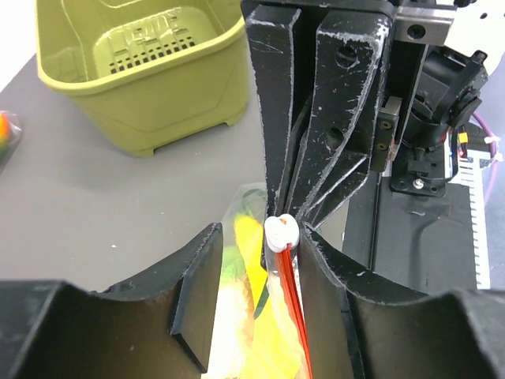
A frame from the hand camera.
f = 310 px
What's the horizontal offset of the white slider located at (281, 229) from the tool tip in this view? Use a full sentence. Centering the tool tip on the white slider located at (281, 229) calls for a sideways translation of 1.1 cm to the right.
